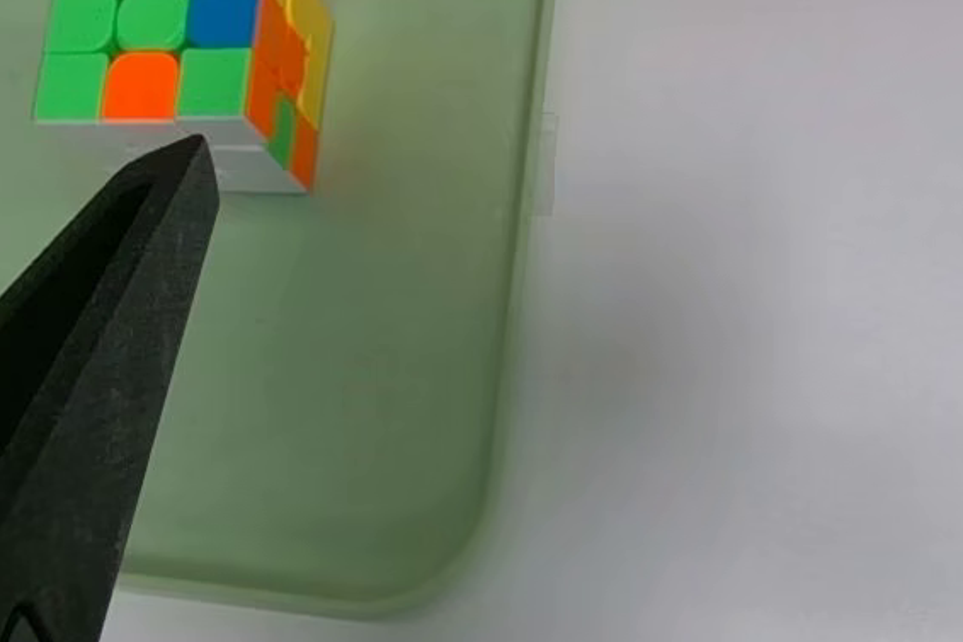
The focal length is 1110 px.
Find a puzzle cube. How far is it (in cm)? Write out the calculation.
Position in the image: (191, 17)
Opposite edges: (47, 32), (327, 62)
Size in pixels = √((327 - 47)² + (62 - 32)²) = 282 px
Actual size ≈ 7.5 cm
Depth = focal length × actual size / size in pixels = 1110 × 7.5 / 282 = 29.5 cm
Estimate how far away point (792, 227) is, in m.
0.30
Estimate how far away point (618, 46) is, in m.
0.32
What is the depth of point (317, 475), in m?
0.29
